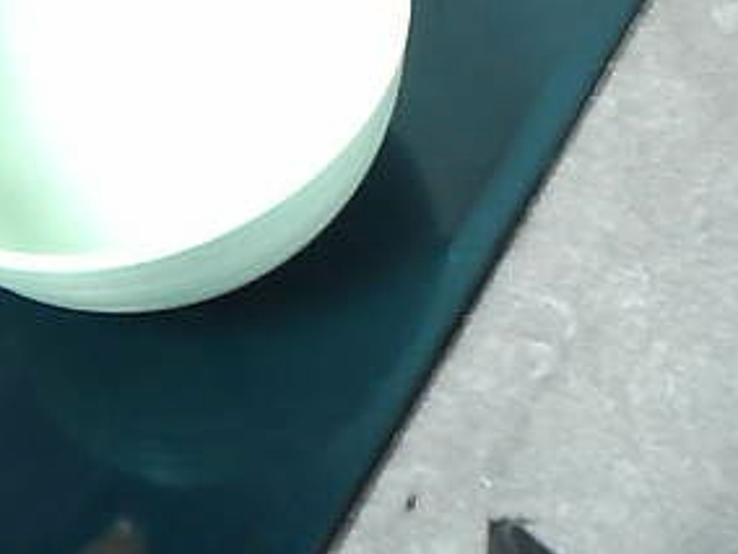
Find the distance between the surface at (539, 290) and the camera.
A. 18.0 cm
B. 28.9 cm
B

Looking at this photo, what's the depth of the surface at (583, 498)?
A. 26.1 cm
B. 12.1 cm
A

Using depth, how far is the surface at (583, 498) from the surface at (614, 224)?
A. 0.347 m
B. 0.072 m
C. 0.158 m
B

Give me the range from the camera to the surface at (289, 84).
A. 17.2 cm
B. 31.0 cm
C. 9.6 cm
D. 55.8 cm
B

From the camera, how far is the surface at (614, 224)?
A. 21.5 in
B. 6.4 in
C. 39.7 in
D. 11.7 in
D

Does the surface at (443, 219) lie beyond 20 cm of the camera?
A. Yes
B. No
A

